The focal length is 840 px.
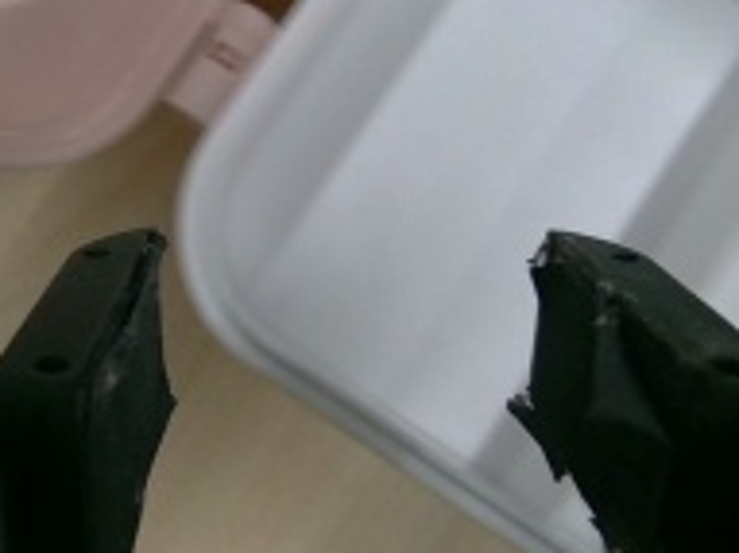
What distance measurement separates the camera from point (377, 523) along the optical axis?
0.266 m

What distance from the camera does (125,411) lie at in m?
0.084

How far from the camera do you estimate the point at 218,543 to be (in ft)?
0.848

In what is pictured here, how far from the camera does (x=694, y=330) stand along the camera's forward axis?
0.282 ft

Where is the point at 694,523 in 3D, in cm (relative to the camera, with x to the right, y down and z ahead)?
(2.9, 2.3, 8.0)

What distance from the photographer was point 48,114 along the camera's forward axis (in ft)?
0.812

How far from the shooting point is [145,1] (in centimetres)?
25.0

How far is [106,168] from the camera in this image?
9.90 inches

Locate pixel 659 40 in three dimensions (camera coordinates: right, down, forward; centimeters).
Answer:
(7.9, -6.5, 23.8)

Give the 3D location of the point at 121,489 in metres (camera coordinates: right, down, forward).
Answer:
(-0.025, 0.021, 0.083)

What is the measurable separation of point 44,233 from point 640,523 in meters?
0.210

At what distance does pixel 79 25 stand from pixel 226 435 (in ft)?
0.442

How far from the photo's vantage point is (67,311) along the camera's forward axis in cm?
8.3

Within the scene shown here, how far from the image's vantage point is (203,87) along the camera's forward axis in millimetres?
131

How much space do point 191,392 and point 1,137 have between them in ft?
0.320
